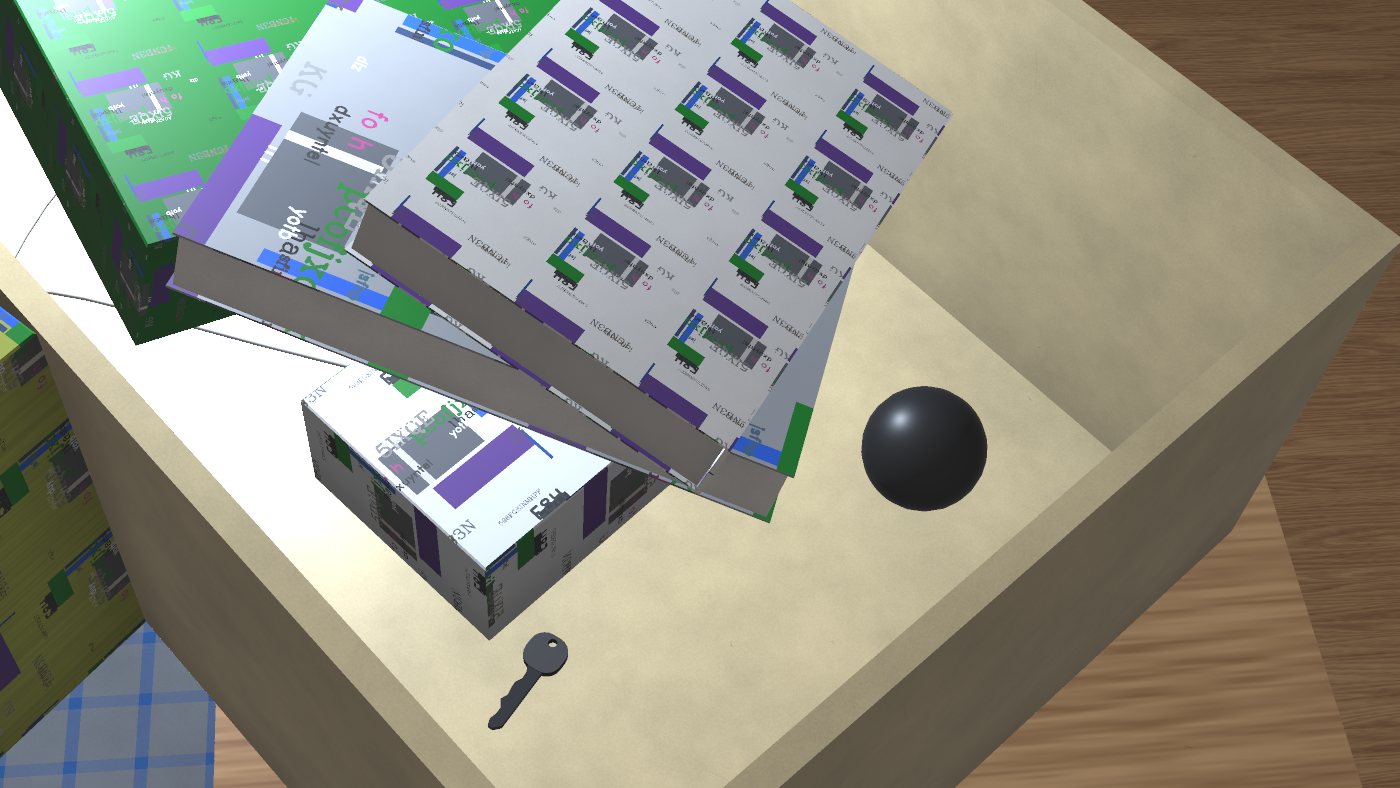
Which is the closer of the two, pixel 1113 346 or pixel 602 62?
pixel 602 62

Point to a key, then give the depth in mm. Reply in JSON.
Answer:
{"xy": [537, 667], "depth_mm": 839}

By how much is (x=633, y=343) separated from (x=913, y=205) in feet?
0.975

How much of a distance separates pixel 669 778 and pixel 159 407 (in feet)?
0.971

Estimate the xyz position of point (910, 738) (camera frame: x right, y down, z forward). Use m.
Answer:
(0.074, 0.121, 0.685)

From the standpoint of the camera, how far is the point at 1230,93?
2056 millimetres

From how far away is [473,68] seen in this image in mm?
785

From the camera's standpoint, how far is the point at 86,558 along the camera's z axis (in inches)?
30.51

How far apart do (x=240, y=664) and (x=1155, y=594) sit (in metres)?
0.400

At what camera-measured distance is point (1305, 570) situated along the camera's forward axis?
1.740 meters

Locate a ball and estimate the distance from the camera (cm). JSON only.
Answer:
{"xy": [924, 448], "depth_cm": 85.6}

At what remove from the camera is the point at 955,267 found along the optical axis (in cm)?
93.6

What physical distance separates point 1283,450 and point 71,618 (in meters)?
1.293

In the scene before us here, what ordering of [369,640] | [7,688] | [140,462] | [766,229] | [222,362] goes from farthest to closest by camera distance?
[222,362]
[369,640]
[7,688]
[766,229]
[140,462]

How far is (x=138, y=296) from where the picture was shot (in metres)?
0.765

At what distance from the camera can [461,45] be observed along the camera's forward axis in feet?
2.600

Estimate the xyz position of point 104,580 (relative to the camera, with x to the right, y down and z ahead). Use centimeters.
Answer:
(-24.3, 7.6, 79.6)

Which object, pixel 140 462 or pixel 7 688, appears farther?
pixel 7 688

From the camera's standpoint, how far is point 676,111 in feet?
2.451
